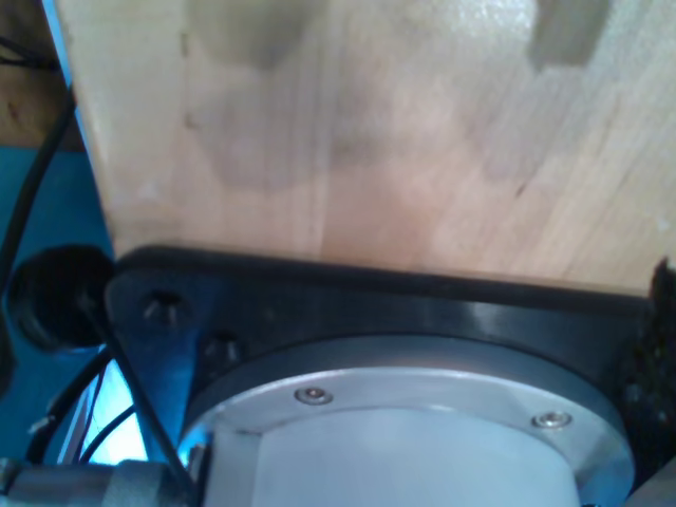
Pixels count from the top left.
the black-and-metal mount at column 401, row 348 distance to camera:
133 millimetres
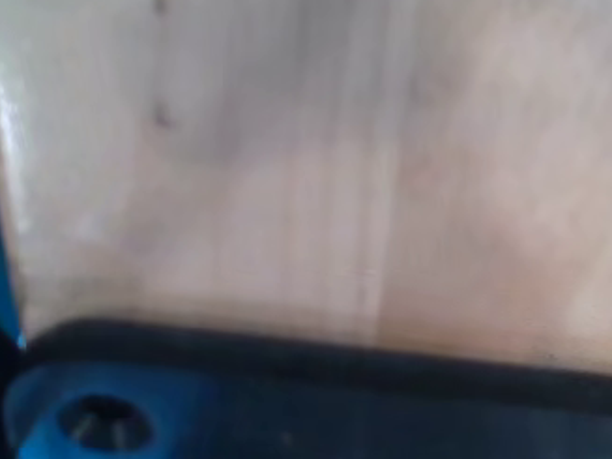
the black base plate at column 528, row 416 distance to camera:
132 millimetres
